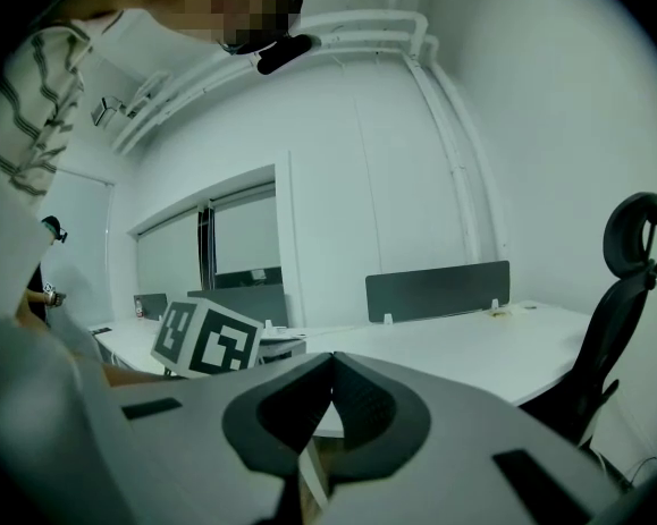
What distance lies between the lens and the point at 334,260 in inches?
37.65

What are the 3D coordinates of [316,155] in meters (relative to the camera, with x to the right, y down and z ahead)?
(-0.082, -0.675, 0.989)

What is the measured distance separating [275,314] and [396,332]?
0.636m

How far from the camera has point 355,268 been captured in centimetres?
93.6

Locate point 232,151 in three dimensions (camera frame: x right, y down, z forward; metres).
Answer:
(-0.743, -0.856, 1.097)

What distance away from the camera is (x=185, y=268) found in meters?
1.302

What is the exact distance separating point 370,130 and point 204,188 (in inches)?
50.10

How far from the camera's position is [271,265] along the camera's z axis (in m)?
1.212

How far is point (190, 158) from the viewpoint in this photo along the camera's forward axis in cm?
118.2

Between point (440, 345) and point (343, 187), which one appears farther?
point (343, 187)

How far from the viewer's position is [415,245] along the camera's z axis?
2.905 feet

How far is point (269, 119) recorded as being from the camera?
1.057 m

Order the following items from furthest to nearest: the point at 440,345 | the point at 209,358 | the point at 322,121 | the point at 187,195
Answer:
the point at 187,195 → the point at 322,121 → the point at 440,345 → the point at 209,358

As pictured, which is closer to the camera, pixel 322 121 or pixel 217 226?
pixel 322 121

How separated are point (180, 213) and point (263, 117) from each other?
1147 mm

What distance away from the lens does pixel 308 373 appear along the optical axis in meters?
0.074

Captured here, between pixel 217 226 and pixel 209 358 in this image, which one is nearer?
pixel 209 358

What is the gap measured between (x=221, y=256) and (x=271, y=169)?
0.793 metres

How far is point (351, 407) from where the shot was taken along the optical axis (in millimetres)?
71

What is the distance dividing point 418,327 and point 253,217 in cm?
130.1

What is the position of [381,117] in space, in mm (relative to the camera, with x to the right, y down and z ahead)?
(348, -980, 925)

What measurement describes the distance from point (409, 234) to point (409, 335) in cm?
54.2

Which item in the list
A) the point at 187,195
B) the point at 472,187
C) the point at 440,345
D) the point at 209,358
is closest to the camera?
the point at 209,358
